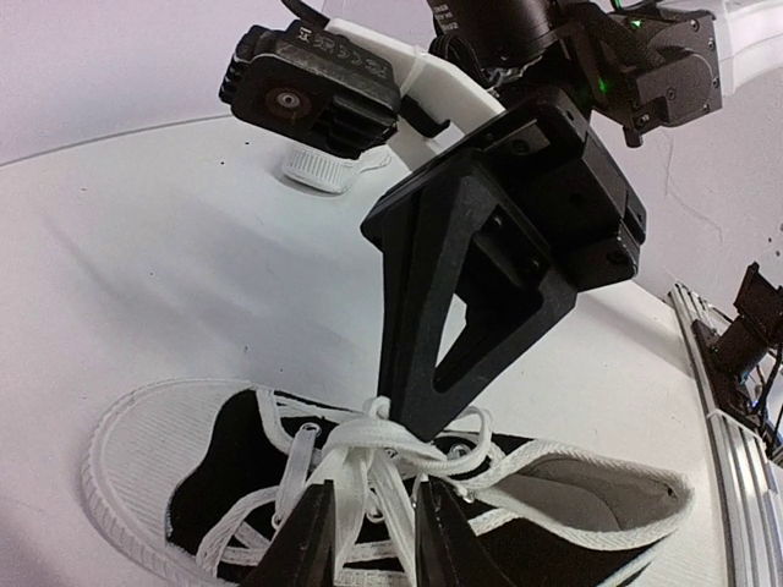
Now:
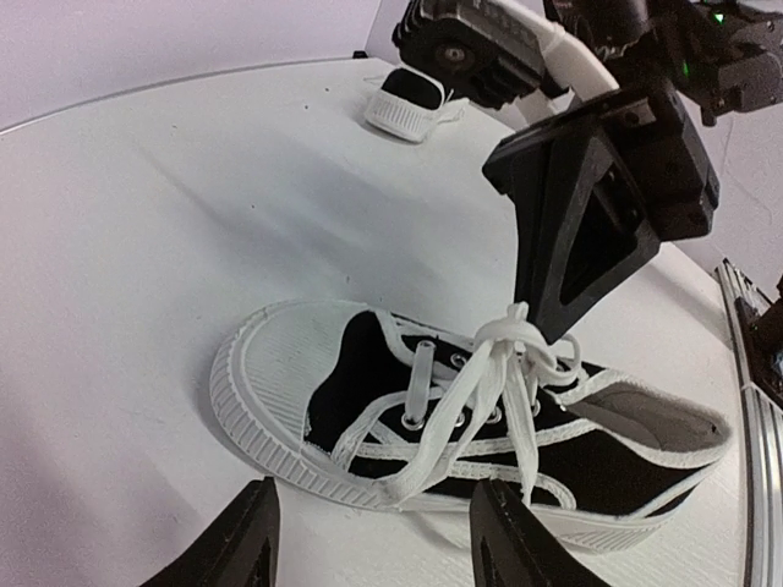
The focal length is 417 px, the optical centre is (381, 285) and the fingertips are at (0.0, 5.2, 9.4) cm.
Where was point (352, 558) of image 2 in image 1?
out of view
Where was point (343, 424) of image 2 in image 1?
[208, 525]
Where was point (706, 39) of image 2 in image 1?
[620, 47]
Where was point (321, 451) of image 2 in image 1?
[185, 554]
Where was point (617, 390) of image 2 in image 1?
[544, 460]
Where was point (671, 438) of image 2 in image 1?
[623, 502]
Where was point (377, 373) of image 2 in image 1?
[258, 462]
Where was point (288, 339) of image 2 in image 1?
[153, 427]
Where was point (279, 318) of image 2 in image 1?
[146, 403]
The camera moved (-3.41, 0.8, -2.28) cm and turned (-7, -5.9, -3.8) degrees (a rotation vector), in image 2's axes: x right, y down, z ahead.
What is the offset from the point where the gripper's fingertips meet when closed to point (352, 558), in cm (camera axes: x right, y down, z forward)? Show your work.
In image 1: out of view, so can't triangulate
Depth by eye ≈ 14.7 cm
Right of the camera ≈ -1.2 cm
Down from the camera ≈ 11.3 cm
Offset = (right, down, depth) - fingertips = (-1.2, 11.3, 14.7) - (0.0, 5.2, 9.4) = (-1.2, 6.1, 5.3) cm
Between the fingers? no
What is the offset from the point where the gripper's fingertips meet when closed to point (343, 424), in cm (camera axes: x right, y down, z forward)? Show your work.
In image 1: (208, 525)
Lens distortion: too large to triangulate
Depth by eye ≈ 14.6 cm
Right of the camera ≈ -1.4 cm
Down from the camera ≈ 5.1 cm
Offset = (right, down, depth) - fingertips = (-1.4, 5.1, 14.6) - (0.0, 5.2, 9.4) = (-1.4, -0.1, 5.2) cm
Between the fingers? no
